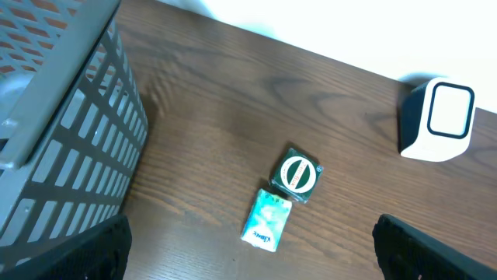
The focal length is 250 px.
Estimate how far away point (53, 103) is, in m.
0.124
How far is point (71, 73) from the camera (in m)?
0.129
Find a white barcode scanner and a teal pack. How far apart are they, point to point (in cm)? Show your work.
White barcode scanner: at (437, 110), depth ~ 39.3 cm
Teal pack: at (265, 225), depth ~ 35.2 cm
Gap in the image plane ~ 32.1 cm
Depth gap = 39.3 - 35.2 = 4.1 cm
Straight-line distance = sqrt(gap in the image plane**2 + depth gap**2) = sqrt(32.1**2 + 4.1**2) = 32.4 cm
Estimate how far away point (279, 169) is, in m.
0.386
